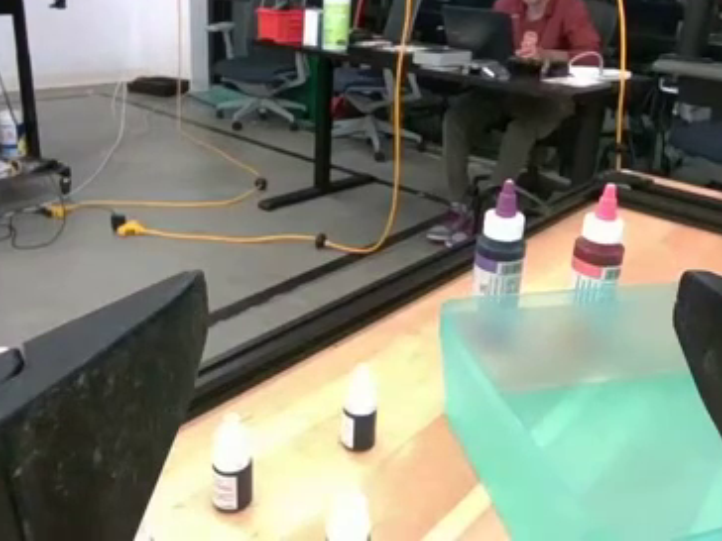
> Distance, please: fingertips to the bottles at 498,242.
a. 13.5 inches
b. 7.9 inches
a
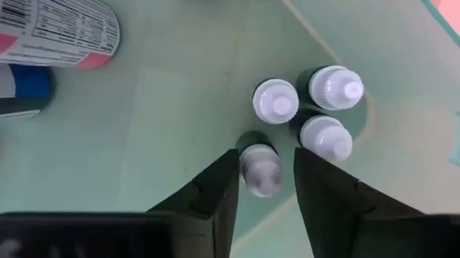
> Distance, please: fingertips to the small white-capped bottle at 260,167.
0.5 inches
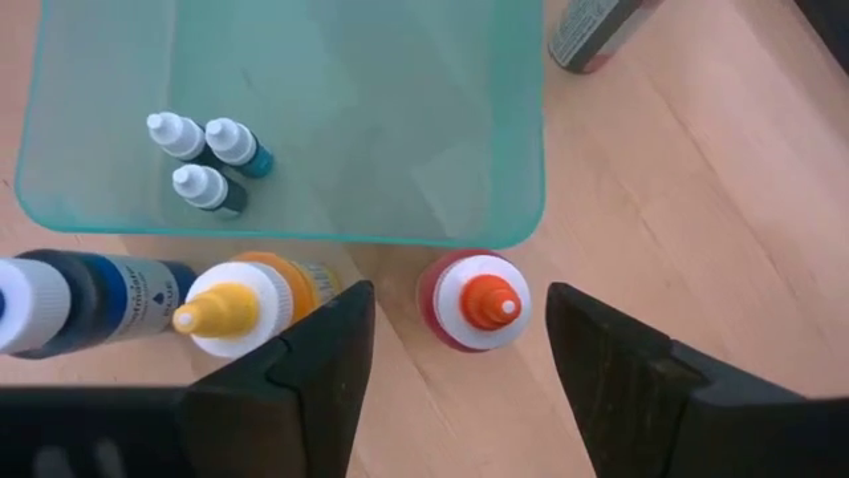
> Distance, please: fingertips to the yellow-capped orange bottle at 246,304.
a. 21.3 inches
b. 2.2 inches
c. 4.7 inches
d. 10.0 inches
b
